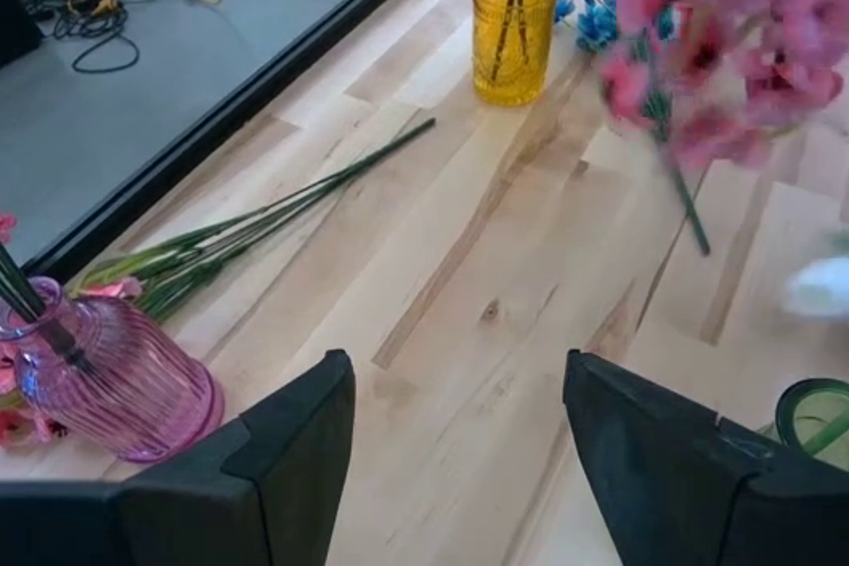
The gripper should point straight at the yellow vase at 519,36. How far must it move in each in-plane direction? A rough figure will do.
Answer: right: 69 mm, then up: 98 mm
How far are you from the pink vase at 130,392? Measure from the fingertips. A rough figure will do.
Answer: about 186 mm
Question for the scene: gripper goes 800 mm ahead in its facing direction — is the yellow vase at 519,36 still beyond it?
Answer: no
